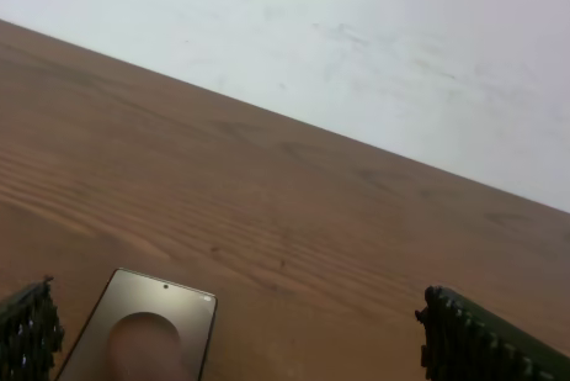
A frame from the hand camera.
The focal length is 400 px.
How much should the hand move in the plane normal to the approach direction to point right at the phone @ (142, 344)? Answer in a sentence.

Aligning the claw with the phone @ (142, 344) in the tool frame takes 6.6 cm left and 13.3 cm down.

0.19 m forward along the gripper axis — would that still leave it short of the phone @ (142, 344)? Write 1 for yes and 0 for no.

0

